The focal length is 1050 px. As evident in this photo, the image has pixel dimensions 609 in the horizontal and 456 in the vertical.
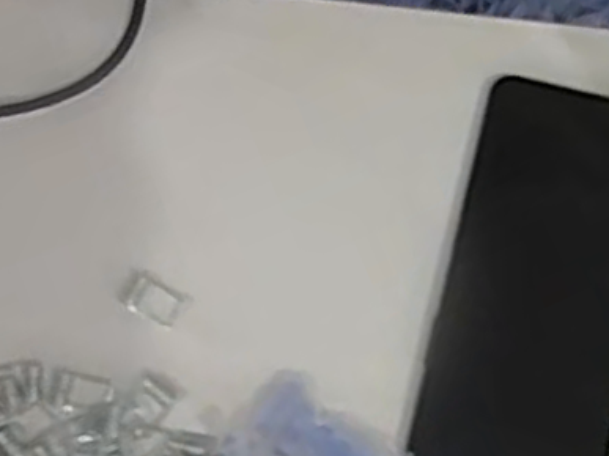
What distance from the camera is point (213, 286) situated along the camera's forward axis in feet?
1.375

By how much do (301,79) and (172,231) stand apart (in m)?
0.082

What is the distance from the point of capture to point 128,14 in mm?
434

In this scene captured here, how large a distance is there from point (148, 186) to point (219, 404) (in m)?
0.092

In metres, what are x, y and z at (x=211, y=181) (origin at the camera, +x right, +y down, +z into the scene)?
(-0.038, -0.019, 0.427)

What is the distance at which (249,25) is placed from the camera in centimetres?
43.3

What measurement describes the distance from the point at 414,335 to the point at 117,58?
166mm

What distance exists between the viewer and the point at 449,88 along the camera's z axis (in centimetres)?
42.7

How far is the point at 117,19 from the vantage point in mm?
434

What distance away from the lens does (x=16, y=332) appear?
414 mm

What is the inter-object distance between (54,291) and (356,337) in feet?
0.395

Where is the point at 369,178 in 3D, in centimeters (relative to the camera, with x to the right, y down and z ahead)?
(2.7, -2.1, 42.9)

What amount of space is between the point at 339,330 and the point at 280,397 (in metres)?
0.035

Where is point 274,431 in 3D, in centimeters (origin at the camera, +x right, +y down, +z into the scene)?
(-1.1, 7.6, 40.1)

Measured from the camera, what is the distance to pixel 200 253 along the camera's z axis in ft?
1.384

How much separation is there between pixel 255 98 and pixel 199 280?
7.8cm

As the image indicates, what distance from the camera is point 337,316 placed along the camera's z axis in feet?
1.375

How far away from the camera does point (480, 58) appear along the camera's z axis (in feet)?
1.391
